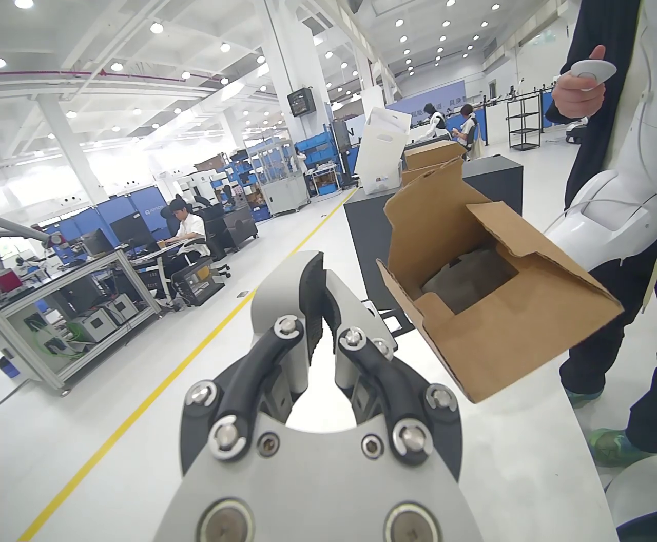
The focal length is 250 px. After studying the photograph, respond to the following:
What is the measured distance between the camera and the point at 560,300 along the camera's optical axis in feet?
0.364

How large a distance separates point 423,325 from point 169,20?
8.452 meters

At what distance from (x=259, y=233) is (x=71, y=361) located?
11.922 ft

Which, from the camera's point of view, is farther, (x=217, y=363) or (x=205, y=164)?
(x=205, y=164)

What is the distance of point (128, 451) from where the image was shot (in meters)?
1.345

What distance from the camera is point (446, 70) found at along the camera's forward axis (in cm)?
611.5

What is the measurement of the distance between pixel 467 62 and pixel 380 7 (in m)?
2.599

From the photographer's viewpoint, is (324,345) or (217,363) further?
(217,363)

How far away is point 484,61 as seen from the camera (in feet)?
19.112

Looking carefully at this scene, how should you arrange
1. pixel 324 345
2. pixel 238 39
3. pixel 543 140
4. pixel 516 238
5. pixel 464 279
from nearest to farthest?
pixel 516 238, pixel 464 279, pixel 324 345, pixel 543 140, pixel 238 39

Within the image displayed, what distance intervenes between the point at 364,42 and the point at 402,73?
127.6 centimetres

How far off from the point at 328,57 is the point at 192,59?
3691 millimetres

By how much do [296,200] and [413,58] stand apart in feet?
16.178

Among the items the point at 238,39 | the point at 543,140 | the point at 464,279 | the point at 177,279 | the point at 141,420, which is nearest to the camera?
the point at 464,279

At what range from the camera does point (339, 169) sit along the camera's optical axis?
7049 millimetres

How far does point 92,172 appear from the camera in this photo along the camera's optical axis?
18.425 ft

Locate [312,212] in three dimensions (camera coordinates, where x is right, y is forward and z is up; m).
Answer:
(-0.173, 5.546, 1.399)

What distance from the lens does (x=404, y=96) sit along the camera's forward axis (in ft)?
21.358

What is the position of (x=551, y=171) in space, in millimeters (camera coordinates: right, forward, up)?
(3267, 3252, 1453)

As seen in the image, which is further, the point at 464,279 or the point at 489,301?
the point at 464,279

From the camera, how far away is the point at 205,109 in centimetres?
670.6

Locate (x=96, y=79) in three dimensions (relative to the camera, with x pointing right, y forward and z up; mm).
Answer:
(-5662, 5563, 4901)

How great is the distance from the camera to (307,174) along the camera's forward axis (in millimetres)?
6947
